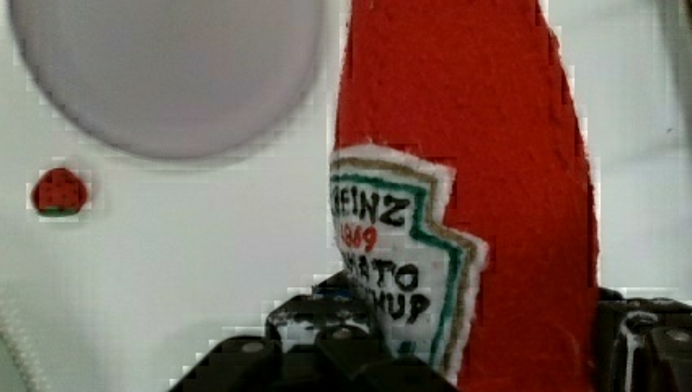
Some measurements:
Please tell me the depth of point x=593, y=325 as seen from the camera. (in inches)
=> 5.3 inches
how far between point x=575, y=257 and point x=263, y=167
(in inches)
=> 12.4 inches
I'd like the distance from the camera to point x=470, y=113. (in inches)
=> 4.9 inches
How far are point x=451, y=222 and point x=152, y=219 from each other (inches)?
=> 13.5 inches
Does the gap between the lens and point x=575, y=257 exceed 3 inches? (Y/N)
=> Y
